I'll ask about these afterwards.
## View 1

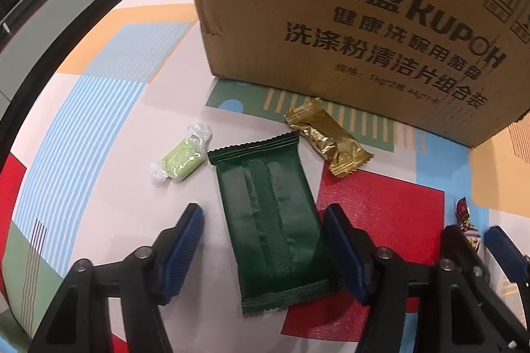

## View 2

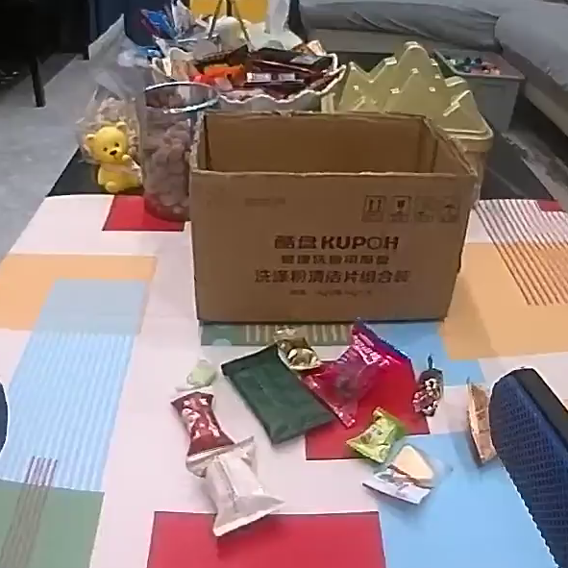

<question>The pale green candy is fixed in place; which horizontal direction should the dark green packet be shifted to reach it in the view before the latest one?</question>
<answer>Left.</answer>
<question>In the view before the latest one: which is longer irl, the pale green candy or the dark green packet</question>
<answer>The dark green packet.</answer>
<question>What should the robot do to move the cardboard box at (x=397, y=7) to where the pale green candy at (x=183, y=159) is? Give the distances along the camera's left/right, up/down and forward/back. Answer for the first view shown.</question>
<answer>10.4 cm to the left / 6.8 cm down / 5.3 cm forward.</answer>
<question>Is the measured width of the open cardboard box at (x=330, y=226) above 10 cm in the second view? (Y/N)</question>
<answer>Y.</answer>
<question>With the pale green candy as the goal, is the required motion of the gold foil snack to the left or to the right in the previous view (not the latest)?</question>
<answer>Left.</answer>
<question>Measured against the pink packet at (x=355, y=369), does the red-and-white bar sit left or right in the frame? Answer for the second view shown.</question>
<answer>Left.</answer>
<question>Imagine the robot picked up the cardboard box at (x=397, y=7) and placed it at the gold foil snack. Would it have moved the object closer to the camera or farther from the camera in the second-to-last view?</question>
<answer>Farther.</answer>
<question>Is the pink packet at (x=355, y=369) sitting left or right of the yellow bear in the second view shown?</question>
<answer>Right.</answer>
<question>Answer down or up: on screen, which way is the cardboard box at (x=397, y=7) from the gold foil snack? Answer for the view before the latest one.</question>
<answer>Up.</answer>
